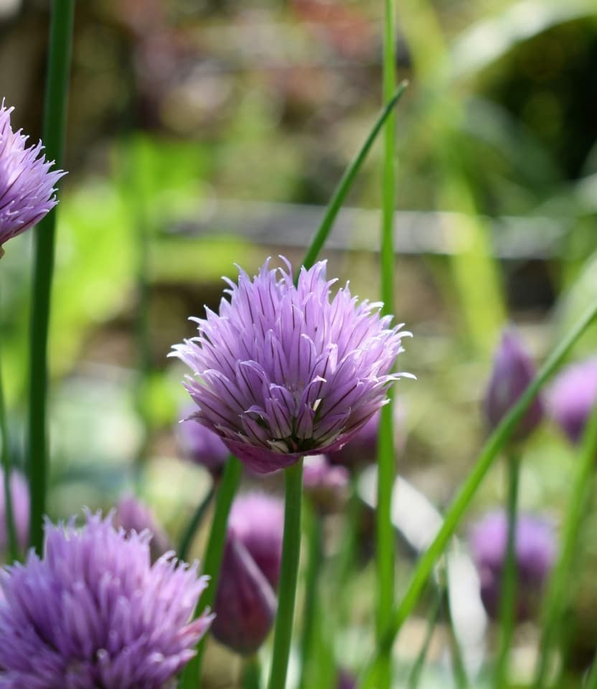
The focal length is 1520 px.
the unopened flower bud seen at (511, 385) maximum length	0.8in
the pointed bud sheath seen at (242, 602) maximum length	0.7in
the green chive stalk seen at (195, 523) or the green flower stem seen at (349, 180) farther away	the green chive stalk
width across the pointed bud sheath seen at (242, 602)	0.4in
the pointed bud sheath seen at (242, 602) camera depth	9.4in
